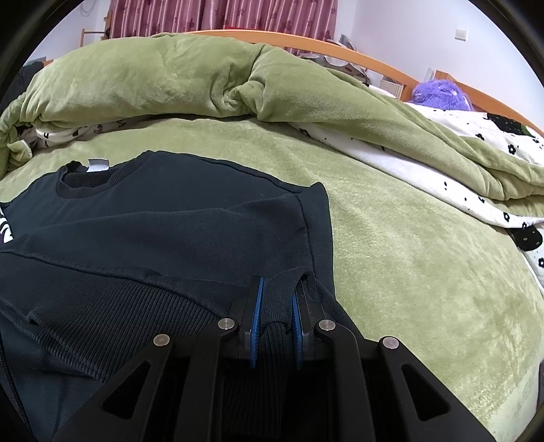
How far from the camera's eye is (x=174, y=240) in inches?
5.05

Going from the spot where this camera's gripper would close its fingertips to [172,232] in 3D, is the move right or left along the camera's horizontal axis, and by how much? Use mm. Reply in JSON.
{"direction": "left", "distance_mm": 72}

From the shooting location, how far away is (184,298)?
103mm

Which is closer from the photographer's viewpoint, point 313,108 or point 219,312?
point 219,312

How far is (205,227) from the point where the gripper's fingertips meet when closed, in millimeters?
64

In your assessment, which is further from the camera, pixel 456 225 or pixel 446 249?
pixel 456 225

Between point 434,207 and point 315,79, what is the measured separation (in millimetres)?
276

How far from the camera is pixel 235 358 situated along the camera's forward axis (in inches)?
2.53

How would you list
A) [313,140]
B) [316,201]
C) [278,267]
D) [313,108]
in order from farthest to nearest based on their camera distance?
1. [313,140]
2. [313,108]
3. [316,201]
4. [278,267]

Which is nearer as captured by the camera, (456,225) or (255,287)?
(255,287)

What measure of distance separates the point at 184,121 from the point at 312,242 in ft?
1.044

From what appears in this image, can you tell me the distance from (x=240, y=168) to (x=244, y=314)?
164 millimetres

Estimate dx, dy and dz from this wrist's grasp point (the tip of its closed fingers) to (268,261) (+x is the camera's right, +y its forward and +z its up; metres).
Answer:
(-0.006, 0.004, 0.017)

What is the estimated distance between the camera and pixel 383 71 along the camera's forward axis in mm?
624

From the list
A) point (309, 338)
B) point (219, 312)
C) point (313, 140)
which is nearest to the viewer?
point (309, 338)

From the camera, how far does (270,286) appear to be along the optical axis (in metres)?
0.116

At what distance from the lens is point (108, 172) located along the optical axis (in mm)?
176

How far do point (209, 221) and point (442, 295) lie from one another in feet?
0.663

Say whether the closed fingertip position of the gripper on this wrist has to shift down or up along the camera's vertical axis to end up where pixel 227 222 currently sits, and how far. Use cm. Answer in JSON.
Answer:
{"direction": "up", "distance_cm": 4.3}

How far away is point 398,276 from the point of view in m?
0.145

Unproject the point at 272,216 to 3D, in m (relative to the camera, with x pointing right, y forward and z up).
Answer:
(-0.003, 0.153, 0.011)

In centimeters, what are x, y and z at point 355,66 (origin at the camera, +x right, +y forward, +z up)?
(65.7, 124.4, 137.3)

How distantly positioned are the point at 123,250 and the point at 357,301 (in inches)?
6.41

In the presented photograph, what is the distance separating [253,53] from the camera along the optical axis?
309 mm

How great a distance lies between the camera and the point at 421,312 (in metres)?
0.122

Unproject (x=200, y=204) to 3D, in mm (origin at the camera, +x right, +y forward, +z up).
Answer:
(-63, 164, 22)

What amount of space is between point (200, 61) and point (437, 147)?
45.1 centimetres
